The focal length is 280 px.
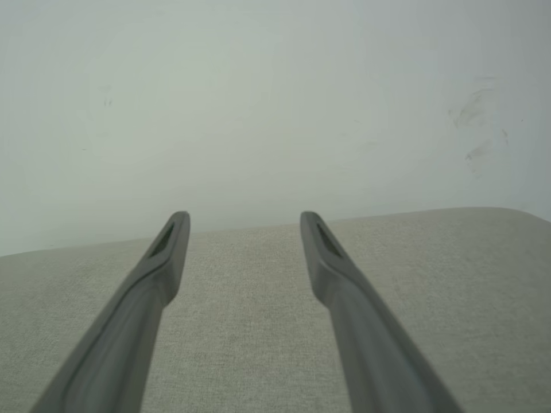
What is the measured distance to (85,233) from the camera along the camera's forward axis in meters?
0.712

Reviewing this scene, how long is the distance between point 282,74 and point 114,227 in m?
0.565

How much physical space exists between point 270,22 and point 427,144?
390mm

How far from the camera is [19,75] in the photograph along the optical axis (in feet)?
1.781

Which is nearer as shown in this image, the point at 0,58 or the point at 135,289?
the point at 135,289

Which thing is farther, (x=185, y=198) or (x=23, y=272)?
(x=185, y=198)

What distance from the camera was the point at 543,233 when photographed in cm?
38.6

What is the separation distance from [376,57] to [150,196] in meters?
0.567

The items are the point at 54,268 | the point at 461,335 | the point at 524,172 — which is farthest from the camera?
the point at 524,172

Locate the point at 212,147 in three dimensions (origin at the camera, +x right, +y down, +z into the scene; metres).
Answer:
(-0.140, -0.132, 0.604)

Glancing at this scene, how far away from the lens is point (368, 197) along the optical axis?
64.7cm

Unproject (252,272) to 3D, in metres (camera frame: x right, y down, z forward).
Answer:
(-0.030, 0.085, 0.357)

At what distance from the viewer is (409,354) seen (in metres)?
0.060

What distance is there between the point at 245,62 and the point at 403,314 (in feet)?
1.623

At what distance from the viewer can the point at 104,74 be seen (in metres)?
0.544

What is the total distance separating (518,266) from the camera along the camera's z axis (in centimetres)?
32.7

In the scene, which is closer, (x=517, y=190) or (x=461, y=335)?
(x=461, y=335)

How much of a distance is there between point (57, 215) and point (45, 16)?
479 mm

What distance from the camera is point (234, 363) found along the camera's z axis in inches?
9.69

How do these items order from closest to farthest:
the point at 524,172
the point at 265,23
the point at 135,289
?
the point at 135,289 < the point at 265,23 < the point at 524,172

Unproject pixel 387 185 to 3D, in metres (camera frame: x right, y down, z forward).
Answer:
(0.240, -0.046, 0.634)

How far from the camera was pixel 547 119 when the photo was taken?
0.570 metres

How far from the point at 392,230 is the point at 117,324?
1.352ft
